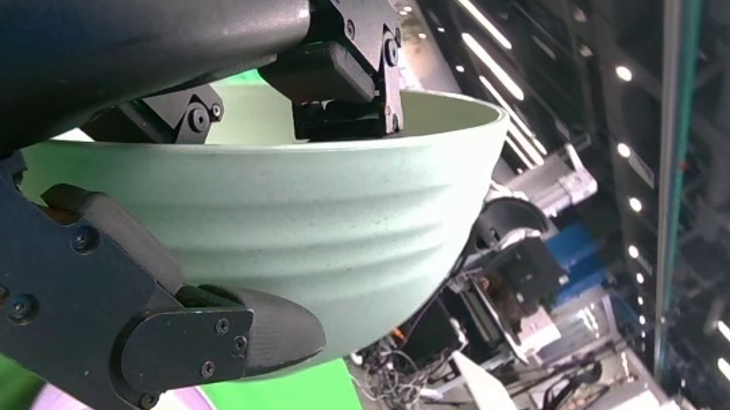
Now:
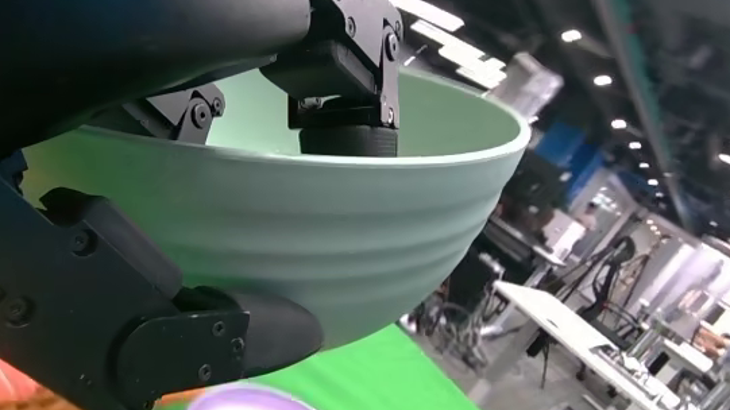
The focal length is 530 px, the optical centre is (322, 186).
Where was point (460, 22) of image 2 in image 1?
[522, 94]
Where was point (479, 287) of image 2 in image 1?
[437, 349]
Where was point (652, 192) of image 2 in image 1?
[638, 329]
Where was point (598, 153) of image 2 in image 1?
[602, 270]
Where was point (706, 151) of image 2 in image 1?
[706, 313]
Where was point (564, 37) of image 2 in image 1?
[619, 149]
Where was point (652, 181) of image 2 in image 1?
[641, 319]
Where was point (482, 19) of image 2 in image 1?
[545, 100]
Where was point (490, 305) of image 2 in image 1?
[440, 370]
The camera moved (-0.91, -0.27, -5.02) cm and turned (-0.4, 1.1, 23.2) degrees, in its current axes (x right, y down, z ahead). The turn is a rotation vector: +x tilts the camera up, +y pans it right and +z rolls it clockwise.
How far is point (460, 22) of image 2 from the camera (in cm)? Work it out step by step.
In image 1: (522, 94)
Lens distortion: small
Corrected for the turn = (522, 94) rotated by (0.4, -1.1, -23.2) degrees = (458, 22)
Parallax in x = 458 - 460 = -2 px, too small to triangulate
Depth by eye ≈ 611.7 cm
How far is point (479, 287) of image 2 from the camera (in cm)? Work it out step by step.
In image 1: (437, 349)
Lens distortion: small
Corrected for the turn = (437, 349) rotated by (0.4, -1.1, -23.2) degrees = (480, 288)
Parallax in x = 480 - 479 = 1 px, too small to triangulate
Depth by eye ≈ 315.0 cm
